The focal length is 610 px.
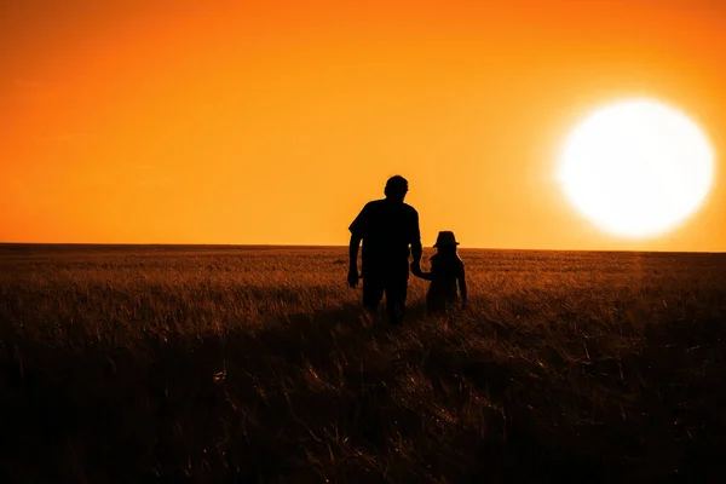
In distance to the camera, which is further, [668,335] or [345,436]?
[668,335]

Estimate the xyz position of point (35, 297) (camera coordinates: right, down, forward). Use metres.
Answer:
(-6.31, 1.06, 11.83)

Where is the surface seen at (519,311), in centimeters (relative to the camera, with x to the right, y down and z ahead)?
(231, 103, 906)

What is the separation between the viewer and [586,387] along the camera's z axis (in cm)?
473

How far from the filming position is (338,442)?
3.84 m

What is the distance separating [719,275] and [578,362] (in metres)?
16.2

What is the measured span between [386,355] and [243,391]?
4.68 feet

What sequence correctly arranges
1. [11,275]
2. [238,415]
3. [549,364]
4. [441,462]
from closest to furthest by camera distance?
[441,462] → [238,415] → [549,364] → [11,275]

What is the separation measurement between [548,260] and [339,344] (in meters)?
45.0

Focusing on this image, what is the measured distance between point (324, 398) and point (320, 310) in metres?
4.79

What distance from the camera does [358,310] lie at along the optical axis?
9281 millimetres

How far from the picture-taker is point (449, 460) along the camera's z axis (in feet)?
11.6

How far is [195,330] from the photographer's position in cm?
731

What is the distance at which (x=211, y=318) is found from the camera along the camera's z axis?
828cm

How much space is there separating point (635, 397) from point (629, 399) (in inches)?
3.9

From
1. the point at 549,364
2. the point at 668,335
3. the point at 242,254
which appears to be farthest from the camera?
the point at 242,254

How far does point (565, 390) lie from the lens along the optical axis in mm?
4711

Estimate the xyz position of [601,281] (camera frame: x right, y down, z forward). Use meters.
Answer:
(6.65, 1.09, 17.08)

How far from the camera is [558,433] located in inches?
153

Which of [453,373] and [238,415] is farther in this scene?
[453,373]

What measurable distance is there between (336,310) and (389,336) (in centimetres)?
294

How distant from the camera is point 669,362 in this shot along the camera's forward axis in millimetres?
5562

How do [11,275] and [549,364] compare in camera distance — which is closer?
[549,364]
